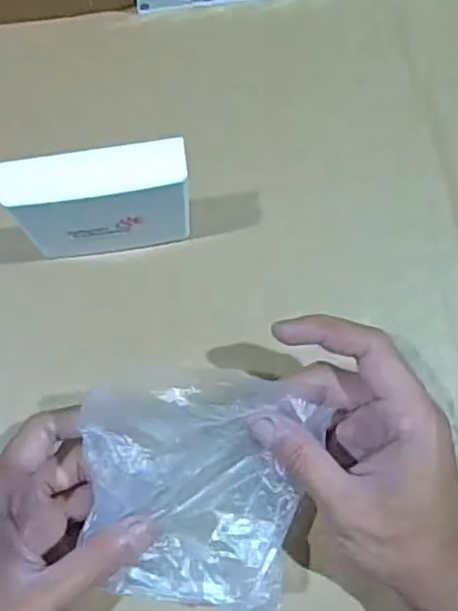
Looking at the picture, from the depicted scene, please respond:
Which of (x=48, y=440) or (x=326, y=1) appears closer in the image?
(x=48, y=440)

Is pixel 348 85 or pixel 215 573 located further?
pixel 348 85

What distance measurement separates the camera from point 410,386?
283mm

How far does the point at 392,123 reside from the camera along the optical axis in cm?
40.4

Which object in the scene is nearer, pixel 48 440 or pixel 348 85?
pixel 48 440

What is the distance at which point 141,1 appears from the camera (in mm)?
397

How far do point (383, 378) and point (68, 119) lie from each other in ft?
0.789

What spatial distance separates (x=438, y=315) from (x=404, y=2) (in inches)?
7.67

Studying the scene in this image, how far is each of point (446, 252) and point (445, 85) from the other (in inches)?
4.06

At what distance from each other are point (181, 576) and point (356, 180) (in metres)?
0.253

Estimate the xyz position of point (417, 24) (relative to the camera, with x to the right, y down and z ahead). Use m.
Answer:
(0.113, -0.168, 0.414)

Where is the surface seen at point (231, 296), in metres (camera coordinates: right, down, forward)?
(0.001, -0.004, 0.393)

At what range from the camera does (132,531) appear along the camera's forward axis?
280mm

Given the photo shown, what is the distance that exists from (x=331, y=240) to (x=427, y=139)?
83mm

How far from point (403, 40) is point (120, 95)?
176mm

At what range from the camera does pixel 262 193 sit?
1.318 feet

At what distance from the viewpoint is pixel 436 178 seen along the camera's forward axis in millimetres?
397

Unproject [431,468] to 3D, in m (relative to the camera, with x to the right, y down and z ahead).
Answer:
(0.088, 0.072, 0.276)

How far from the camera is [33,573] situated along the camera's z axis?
0.268 metres

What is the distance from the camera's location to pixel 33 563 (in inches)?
10.69

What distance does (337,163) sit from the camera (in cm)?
40.3
